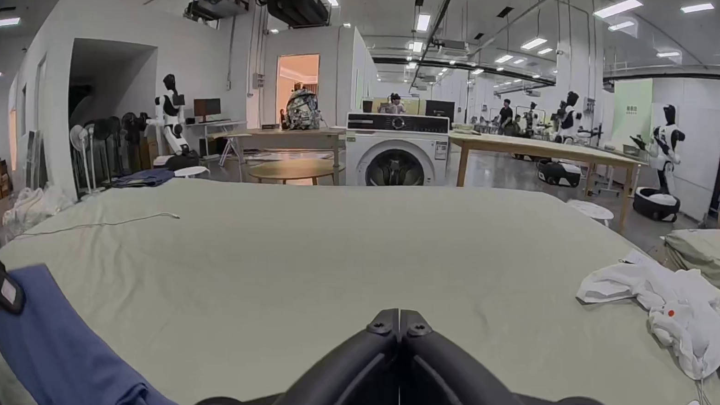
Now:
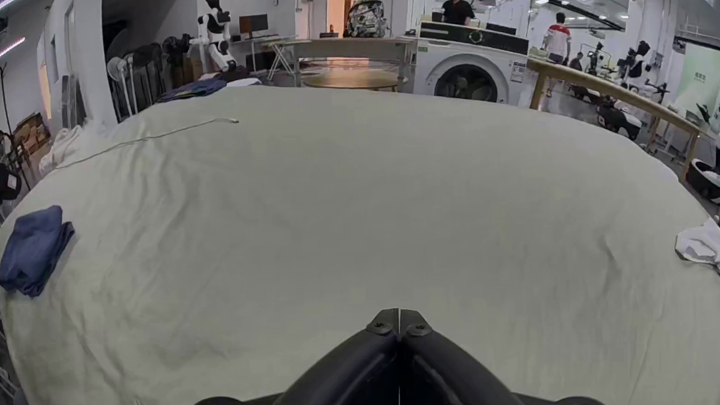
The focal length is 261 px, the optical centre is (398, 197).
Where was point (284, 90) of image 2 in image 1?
[224, 185]
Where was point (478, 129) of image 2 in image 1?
[384, 217]
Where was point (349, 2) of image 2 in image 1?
[297, 86]
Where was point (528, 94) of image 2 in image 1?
[454, 170]
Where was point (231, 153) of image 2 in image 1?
[171, 248]
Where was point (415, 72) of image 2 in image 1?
[346, 161]
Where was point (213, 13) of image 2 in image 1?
[169, 95]
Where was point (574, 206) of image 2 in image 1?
[457, 278]
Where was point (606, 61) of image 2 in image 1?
[541, 118]
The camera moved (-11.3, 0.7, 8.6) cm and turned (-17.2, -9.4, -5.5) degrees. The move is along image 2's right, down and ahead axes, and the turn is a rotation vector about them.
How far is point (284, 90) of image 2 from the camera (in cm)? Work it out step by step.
Match in image 1: (224, 185)
Lens distortion: too large to triangulate
Depth ≈ 85.6 cm
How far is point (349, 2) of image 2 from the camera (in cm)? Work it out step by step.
Match in image 1: (297, 86)
Lens distortion: too large to triangulate
Depth ≈ 535.8 cm
